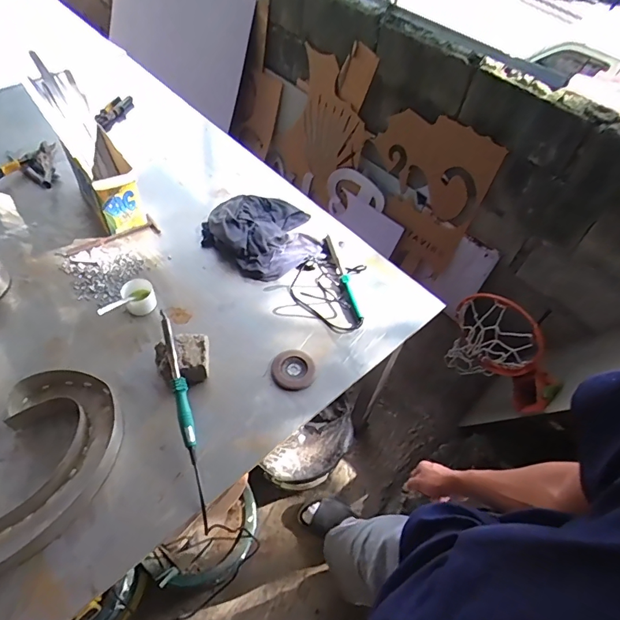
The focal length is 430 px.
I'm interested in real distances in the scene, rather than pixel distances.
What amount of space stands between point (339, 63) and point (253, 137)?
64.2 centimetres

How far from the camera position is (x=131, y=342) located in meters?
0.91

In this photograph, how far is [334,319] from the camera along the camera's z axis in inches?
39.54

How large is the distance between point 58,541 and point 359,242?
34.41 inches

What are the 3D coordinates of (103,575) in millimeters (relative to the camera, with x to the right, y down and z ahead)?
(-331, 425, 683)

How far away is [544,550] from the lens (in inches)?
12.99

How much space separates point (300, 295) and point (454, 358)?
2.988 feet

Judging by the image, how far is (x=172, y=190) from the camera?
1300 millimetres

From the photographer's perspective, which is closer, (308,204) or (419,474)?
(419,474)

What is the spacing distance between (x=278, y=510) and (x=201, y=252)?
90.0 centimetres

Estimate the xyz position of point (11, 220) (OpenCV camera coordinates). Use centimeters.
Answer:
(-76.4, -23.0, 109.5)

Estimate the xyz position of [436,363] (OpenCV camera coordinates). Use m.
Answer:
(0.534, 0.227, 1.801)

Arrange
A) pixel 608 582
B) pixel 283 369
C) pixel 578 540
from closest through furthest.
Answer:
1. pixel 608 582
2. pixel 578 540
3. pixel 283 369

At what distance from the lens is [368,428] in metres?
1.64

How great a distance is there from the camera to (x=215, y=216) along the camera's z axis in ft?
3.68

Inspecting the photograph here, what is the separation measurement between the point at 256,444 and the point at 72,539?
1.071 feet

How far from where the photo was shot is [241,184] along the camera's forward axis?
1279 mm

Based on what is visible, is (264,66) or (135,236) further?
(264,66)

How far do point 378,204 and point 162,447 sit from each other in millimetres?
1508

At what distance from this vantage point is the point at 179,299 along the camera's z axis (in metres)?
1.00

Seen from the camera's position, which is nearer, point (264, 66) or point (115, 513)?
point (115, 513)

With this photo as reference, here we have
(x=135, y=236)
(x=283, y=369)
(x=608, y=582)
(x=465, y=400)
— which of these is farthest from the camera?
(x=465, y=400)

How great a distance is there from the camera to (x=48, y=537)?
0.68 m
